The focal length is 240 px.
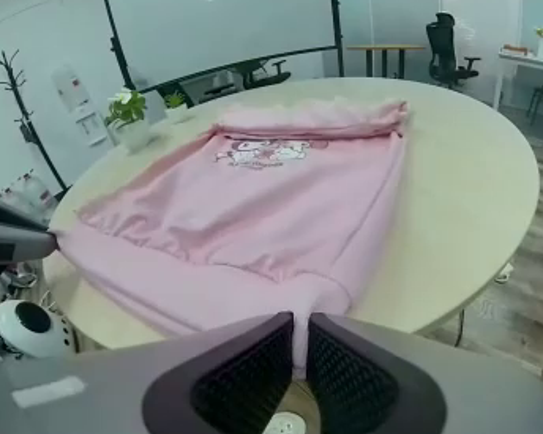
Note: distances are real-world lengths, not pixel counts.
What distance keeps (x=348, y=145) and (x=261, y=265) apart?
0.761 ft

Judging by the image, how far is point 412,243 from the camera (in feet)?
0.580

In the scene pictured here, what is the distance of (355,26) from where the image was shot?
297.1cm

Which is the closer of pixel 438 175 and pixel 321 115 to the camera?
pixel 438 175

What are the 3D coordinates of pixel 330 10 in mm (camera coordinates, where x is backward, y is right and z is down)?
(-1039, 302, -1168)

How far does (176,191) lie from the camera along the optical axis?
0.292 metres

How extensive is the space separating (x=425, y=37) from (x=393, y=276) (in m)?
3.891

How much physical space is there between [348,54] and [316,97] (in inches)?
152.85

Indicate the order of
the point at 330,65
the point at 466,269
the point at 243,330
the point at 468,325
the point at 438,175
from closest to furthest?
1. the point at 243,330
2. the point at 466,269
3. the point at 438,175
4. the point at 468,325
5. the point at 330,65

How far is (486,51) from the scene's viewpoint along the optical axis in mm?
1851

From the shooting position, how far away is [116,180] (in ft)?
1.420

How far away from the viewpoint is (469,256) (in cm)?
15.0

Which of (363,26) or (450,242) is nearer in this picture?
(450,242)

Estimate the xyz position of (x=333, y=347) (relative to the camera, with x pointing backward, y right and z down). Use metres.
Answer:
(-0.088, 0.024, 0.053)

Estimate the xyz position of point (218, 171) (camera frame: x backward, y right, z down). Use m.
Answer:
(-0.317, -0.072, -0.061)

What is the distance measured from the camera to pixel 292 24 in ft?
3.492

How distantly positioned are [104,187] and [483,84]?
3.892 meters

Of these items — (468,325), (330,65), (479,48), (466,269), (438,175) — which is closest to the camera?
(466,269)

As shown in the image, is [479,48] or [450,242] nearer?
[450,242]

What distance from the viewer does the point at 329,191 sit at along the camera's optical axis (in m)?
0.232

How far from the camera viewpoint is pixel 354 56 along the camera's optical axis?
3319mm

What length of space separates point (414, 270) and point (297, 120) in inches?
11.40

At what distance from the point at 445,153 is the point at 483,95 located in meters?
3.552
